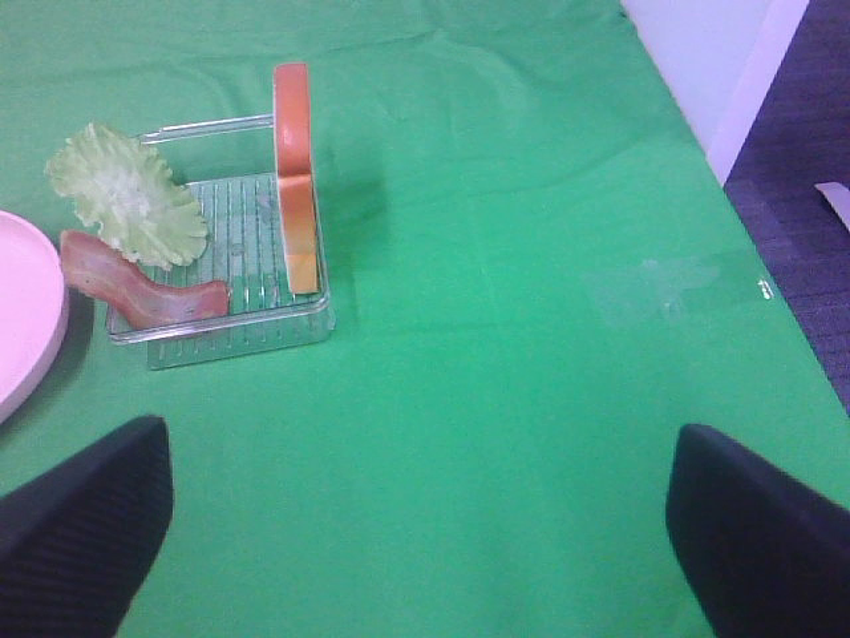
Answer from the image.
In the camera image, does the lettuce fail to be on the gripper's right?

yes

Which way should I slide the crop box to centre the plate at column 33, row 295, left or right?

left

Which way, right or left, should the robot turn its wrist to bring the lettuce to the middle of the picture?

left

